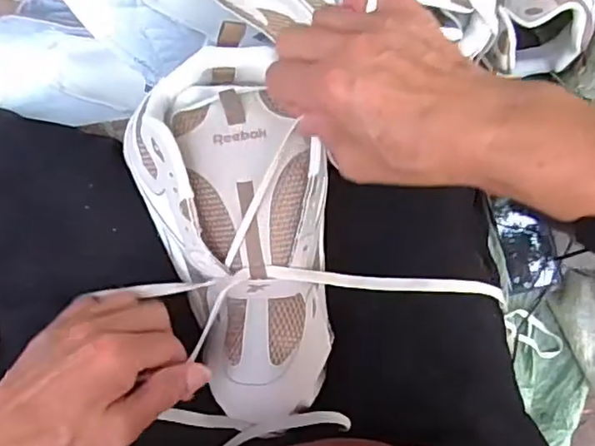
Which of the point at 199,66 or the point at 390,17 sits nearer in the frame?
the point at 390,17

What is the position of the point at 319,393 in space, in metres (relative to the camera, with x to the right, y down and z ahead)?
(0.016, 0.125, 0.438)

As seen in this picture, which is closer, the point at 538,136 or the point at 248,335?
the point at 538,136

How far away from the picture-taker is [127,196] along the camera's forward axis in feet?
1.35

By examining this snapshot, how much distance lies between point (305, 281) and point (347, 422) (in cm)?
11.4

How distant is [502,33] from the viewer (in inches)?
25.56

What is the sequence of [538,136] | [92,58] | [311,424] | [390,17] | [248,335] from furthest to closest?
[92,58]
[311,424]
[248,335]
[390,17]
[538,136]

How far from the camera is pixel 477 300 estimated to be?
0.44 meters

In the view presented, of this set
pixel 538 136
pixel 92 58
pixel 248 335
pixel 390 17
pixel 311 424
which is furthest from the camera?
pixel 92 58

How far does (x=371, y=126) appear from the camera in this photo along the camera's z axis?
281mm

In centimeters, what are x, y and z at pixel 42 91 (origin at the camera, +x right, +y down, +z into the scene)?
(-25.4, -13.1, 59.8)

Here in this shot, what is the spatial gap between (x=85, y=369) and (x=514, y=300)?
62.5 centimetres

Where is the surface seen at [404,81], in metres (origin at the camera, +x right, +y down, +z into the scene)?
(0.050, -0.066, 0.278)

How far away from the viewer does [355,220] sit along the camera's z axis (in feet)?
1.44

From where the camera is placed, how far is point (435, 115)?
27.2 centimetres

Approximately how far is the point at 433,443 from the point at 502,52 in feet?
1.45

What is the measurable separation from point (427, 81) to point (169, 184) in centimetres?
17.5

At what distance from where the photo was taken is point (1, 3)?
2.212 feet

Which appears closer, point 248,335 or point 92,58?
point 248,335

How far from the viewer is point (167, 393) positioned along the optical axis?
33.3 cm

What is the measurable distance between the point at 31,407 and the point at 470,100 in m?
0.26

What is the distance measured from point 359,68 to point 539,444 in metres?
0.33

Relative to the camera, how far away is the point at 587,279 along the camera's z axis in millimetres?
754
